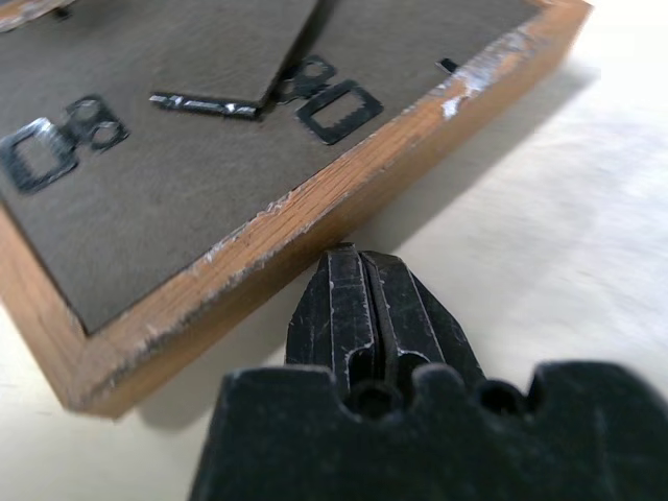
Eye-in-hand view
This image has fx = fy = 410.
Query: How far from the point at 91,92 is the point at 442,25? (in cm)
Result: Just about 10.4 cm.
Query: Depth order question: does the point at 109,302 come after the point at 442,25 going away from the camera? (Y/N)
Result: N
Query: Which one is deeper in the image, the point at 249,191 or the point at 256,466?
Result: Farther: the point at 249,191
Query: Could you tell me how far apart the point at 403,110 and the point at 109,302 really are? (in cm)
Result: They're about 8.4 cm apart.
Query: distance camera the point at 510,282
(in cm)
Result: Roughly 11.2 cm from the viewpoint.
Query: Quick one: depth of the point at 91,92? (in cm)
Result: Close to 11.8 cm.
